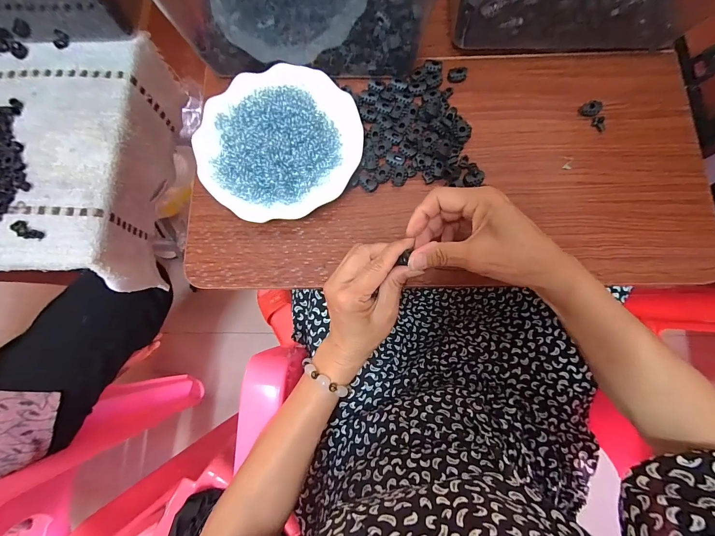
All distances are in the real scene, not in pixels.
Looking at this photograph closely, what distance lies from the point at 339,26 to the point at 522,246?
0.341 m

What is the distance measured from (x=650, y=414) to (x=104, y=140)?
0.665 m

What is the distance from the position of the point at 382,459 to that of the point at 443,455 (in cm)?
6.5

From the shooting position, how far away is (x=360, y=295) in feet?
0.880

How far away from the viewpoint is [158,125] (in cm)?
49.2

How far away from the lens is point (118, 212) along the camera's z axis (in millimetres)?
419

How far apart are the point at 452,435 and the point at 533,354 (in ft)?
0.566

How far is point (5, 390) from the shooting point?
41.0 centimetres

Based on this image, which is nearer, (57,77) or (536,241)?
(536,241)

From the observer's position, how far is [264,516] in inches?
11.30

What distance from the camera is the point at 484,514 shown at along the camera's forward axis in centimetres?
21.0

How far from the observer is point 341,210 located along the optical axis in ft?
1.169

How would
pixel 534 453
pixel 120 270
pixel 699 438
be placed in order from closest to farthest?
pixel 699 438 < pixel 534 453 < pixel 120 270

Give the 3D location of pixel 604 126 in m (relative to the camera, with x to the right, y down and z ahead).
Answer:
(0.285, -0.163, 0.357)

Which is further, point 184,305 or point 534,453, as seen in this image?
point 184,305

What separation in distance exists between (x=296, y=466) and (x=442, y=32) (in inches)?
21.10

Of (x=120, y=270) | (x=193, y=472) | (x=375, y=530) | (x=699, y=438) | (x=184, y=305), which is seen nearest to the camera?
(x=375, y=530)

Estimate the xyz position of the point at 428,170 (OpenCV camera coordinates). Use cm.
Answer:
(8.0, -11.1, 35.0)

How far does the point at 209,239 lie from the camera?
348 millimetres

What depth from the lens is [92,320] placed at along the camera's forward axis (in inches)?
18.22

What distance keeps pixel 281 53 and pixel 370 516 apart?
1.582 ft

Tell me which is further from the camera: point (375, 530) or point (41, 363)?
point (41, 363)

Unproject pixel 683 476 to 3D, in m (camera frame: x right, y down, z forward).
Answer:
(0.246, 0.158, 0.233)
